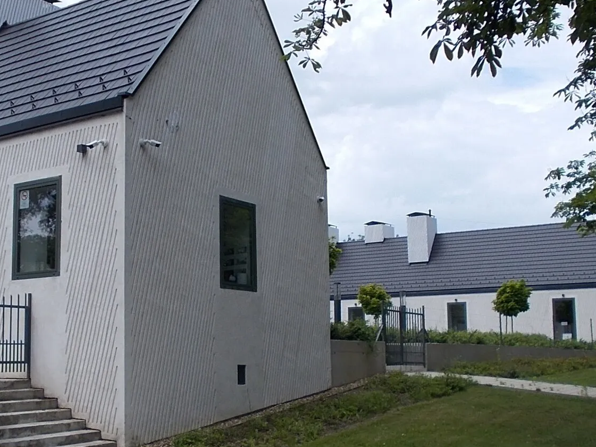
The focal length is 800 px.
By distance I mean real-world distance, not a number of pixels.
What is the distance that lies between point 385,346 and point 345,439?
8.10 meters

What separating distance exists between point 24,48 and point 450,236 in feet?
101

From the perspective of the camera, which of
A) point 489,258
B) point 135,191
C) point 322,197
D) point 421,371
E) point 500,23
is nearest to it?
point 500,23

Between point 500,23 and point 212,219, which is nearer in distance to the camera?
point 500,23

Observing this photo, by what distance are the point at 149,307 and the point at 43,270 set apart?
5.67 feet

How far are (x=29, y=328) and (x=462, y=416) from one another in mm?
6683

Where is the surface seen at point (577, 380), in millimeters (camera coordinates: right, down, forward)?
(6311, 3594, 18804)

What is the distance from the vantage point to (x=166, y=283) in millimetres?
11377

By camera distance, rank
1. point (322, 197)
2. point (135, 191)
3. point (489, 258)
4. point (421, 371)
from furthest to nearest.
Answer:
point (489, 258), point (421, 371), point (322, 197), point (135, 191)

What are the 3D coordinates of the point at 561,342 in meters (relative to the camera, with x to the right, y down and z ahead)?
(9.95, 4.58, 31.49)

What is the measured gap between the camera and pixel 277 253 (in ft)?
46.9

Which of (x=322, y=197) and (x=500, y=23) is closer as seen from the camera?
(x=500, y=23)

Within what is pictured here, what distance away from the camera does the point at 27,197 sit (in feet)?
38.4

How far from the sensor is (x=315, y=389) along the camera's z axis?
15.1m

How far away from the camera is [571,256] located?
37024 mm

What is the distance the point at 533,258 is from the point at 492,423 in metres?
26.8

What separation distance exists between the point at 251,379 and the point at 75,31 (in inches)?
268

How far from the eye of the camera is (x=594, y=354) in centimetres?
2862

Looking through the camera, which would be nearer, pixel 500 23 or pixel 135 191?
pixel 500 23

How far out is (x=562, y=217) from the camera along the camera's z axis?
64.5ft

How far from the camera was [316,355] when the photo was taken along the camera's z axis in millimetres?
15265

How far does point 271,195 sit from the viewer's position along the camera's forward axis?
1442cm

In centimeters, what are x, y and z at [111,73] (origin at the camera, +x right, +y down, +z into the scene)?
(-276, -221, 1183)
